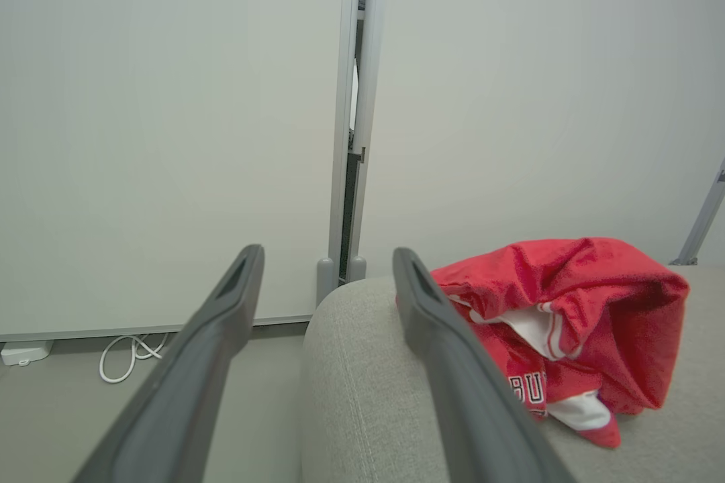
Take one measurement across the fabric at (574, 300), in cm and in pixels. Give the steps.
True size ≈ 15.1 cm
Edge pixels: (532, 240), (650, 408)
Size in pixels = √((650 − 532)² + (408 − 240)²) = 205 px
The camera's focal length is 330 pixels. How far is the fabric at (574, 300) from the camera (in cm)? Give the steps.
Depth = focal length × true size / size in pixels = 330 × 15.1 / 205 = 24.3 cm
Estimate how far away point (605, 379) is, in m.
0.240
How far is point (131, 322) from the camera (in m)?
0.761
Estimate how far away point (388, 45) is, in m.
0.624
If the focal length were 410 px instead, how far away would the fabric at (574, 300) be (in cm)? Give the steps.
Depth = focal length × true size / size in pixels = 410 × 15.1 / 205 = 30.2 cm
